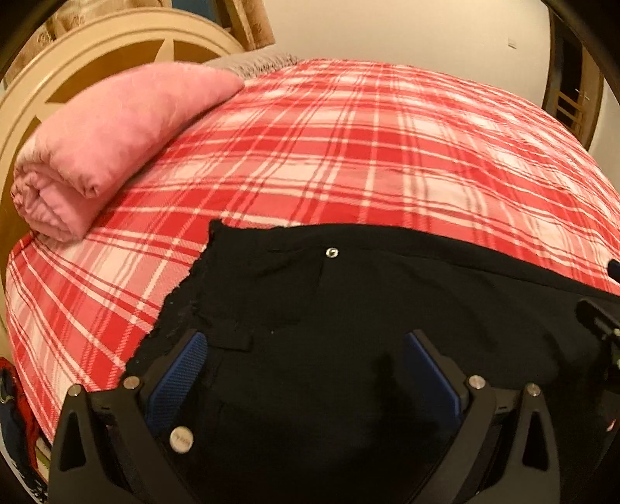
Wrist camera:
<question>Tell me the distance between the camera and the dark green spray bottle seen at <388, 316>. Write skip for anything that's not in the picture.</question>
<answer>skip</answer>
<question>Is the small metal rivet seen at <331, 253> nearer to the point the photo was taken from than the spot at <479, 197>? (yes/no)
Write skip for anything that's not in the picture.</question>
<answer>yes</answer>
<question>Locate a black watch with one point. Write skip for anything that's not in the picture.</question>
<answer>skip</answer>
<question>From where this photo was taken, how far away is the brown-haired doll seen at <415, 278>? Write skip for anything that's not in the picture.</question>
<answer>skip</answer>
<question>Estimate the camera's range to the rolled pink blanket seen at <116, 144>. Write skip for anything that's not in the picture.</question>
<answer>approximately 22.6 cm</answer>
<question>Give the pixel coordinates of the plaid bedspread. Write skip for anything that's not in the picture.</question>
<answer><388, 163></answer>
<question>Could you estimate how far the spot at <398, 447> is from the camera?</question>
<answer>approximately 9.3 cm</answer>
